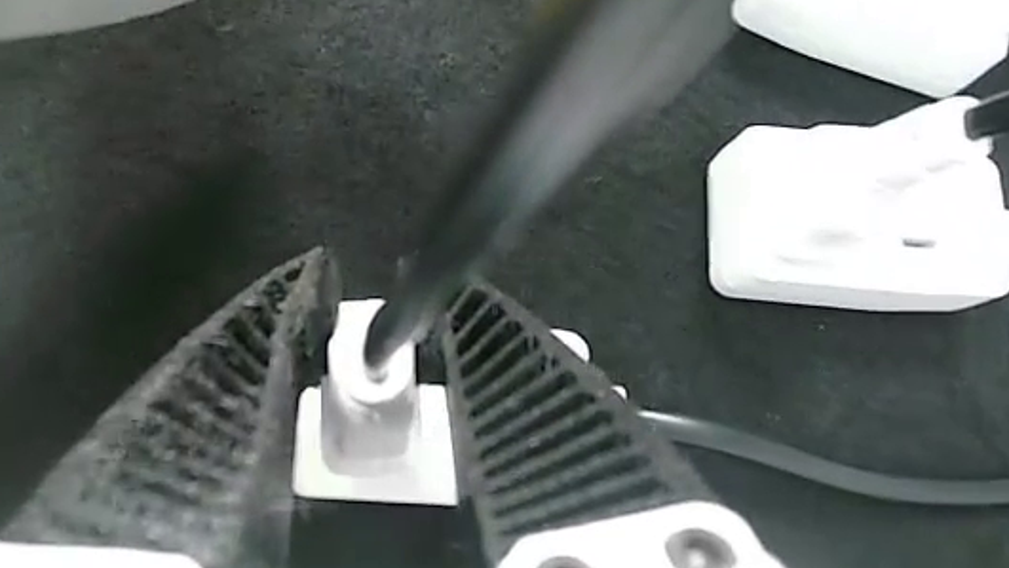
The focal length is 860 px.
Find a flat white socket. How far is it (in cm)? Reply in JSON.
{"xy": [852, 221], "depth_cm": 14.1}
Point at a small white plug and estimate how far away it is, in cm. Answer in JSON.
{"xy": [375, 441], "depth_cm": 12.3}
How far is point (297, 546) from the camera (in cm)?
15.0
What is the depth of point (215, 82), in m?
0.177
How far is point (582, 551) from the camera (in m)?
0.077
